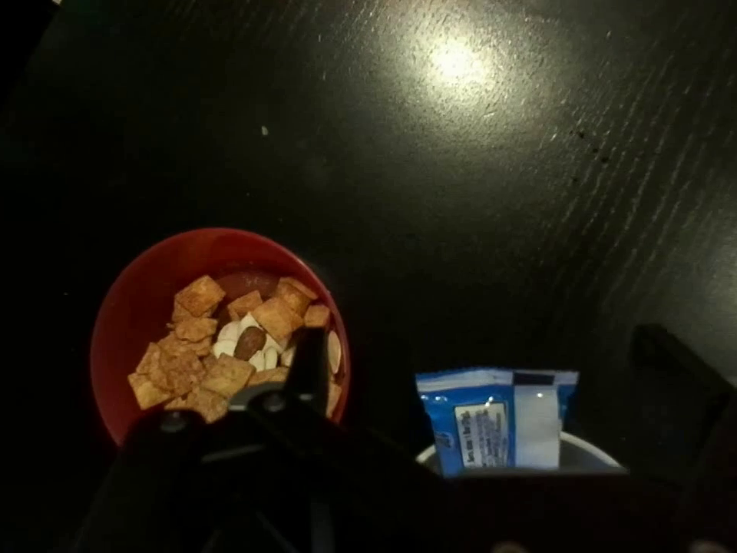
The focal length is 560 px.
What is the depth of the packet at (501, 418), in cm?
18.4
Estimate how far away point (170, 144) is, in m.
0.297
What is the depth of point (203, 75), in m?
0.295
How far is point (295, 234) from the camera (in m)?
0.289
